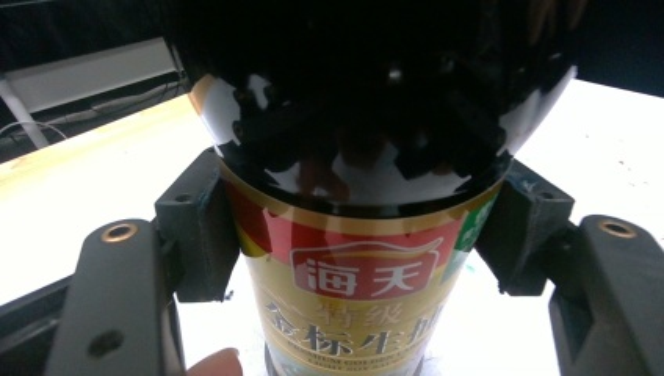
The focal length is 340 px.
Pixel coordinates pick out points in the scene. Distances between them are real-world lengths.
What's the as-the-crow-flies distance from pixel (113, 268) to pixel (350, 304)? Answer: ~52 mm.
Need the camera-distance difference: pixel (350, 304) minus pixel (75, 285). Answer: ~23 mm.
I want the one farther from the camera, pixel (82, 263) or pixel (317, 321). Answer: Pixel (317, 321).
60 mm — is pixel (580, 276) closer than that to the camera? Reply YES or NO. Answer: NO.
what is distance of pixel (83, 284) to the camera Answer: ~61 mm.
